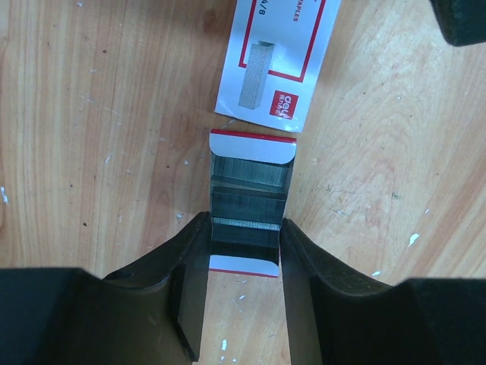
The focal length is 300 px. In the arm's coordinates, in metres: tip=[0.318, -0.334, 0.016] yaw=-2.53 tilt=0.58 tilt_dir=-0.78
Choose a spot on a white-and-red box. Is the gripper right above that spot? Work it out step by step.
White-and-red box: pixel (298, 26)
Spot straight below the gripper: (246, 222)
Error right in the picture ≈ 0.020 m
Error up in the picture ≈ 0.086 m
Picture right, in the arm's axes = (cos(yaw), sin(yaw)) = (cos(-2.53), sin(-2.53)) = (-0.819, -0.574)
Picture up, in the arm's axes = (-sin(yaw), cos(yaw)) = (0.574, -0.819)
Move = error right × picture right + error up × picture up = 0.020 × (-0.819, -0.574) + 0.086 × (0.574, -0.819) = (0.033, -0.082) m
New position = tip + move = (0.318, -0.334) + (0.033, -0.082) = (0.351, -0.416) m
Length of the move = √(0.033² + (-0.082)²) = 0.088 m
Lined up (within 0.02 m)? 0.088 ≥ 0.02, so no
